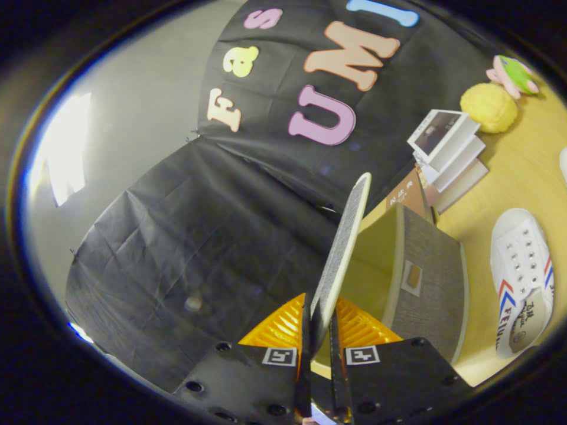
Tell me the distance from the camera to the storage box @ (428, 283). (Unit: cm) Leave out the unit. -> 15.8
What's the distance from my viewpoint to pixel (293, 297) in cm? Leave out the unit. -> 75.6
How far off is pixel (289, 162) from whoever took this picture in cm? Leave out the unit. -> 111.1
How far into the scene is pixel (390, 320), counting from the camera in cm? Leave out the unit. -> 12.3
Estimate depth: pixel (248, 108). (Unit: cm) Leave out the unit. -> 98.3
